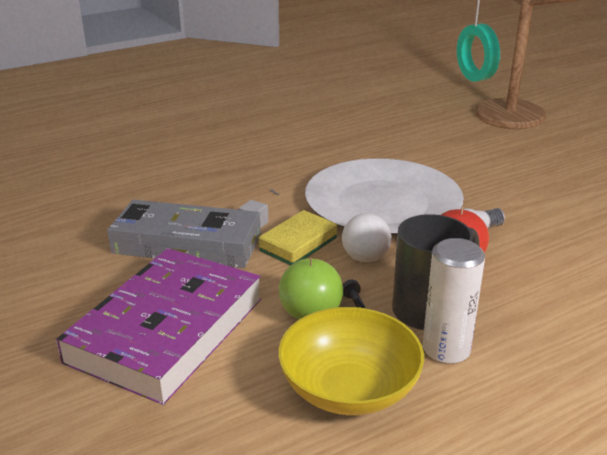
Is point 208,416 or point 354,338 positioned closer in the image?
point 208,416

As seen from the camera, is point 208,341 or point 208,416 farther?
point 208,341

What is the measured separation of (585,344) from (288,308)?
13.32 inches

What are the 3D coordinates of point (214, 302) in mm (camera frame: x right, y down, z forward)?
(-103, 86, 833)

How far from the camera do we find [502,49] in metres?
1.75

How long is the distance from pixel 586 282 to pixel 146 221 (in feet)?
1.91

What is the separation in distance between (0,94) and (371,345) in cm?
109.2

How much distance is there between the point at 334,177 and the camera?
3.785 ft

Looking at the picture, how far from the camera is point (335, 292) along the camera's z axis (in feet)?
2.72

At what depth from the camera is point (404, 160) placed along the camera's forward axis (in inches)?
46.88

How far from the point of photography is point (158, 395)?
0.74 m

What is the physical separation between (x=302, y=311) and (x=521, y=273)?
0.31m

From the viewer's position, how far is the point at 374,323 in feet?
2.63

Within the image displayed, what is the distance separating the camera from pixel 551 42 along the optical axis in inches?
70.90

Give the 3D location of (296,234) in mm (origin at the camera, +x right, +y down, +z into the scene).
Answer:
(-9, 9, 984)

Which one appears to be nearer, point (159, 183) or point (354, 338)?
point (354, 338)

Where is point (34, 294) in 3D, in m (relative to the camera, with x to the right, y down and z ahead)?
(-0.340, 0.085, 0.907)

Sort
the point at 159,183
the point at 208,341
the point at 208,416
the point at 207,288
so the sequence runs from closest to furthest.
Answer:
the point at 208,416, the point at 208,341, the point at 207,288, the point at 159,183

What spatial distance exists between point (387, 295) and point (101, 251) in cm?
39.7

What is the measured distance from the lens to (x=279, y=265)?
0.96 meters

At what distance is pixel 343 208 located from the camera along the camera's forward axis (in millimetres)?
1085

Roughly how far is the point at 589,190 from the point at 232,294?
24.43 inches

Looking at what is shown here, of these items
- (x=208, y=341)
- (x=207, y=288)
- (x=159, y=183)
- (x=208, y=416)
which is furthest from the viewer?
(x=159, y=183)
